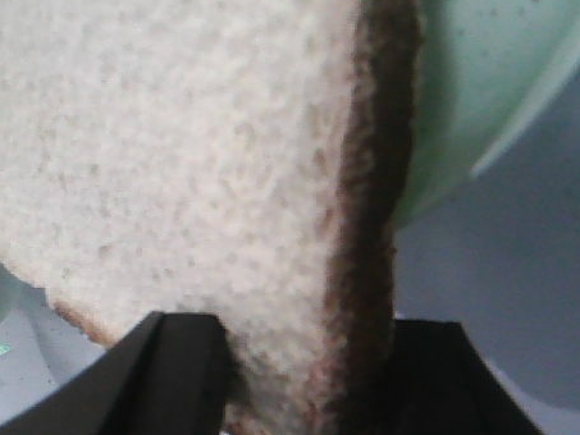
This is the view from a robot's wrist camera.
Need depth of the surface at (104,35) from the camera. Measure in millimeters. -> Roughly 110 mm.
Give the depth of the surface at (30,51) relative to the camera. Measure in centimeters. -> I'd estimate 12.9 cm.
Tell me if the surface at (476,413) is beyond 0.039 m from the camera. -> yes
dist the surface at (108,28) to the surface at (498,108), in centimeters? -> Looks like 6.8 cm.
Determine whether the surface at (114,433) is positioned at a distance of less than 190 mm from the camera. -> yes
